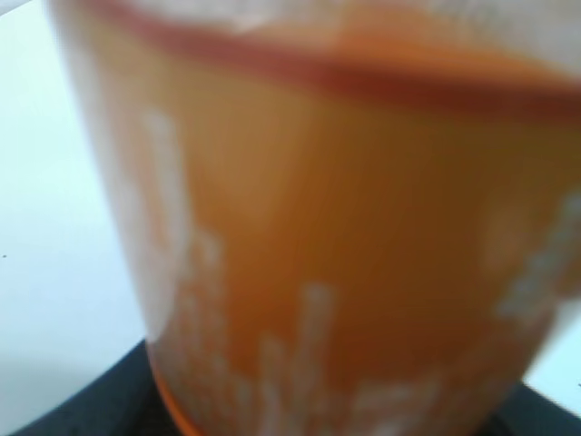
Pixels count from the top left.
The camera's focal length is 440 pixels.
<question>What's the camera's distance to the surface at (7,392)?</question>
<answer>About 15.3 centimetres from the camera.</answer>
